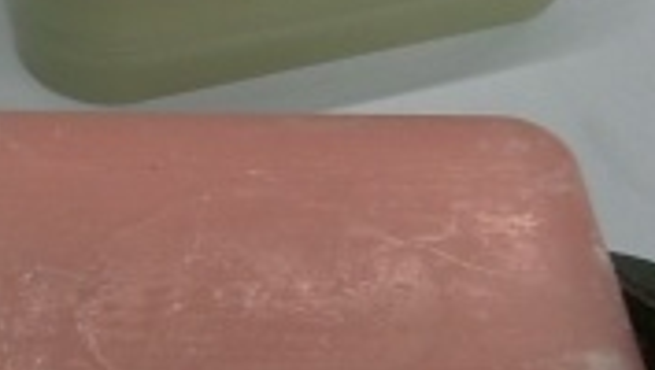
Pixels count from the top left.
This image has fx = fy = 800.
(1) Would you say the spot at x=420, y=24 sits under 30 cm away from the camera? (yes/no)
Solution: Yes
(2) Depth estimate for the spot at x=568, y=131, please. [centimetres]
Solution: 17.5
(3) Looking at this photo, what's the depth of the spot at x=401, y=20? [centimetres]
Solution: 17.1
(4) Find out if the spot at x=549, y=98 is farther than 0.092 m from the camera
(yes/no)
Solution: Yes
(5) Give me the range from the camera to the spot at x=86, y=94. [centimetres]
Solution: 15.3
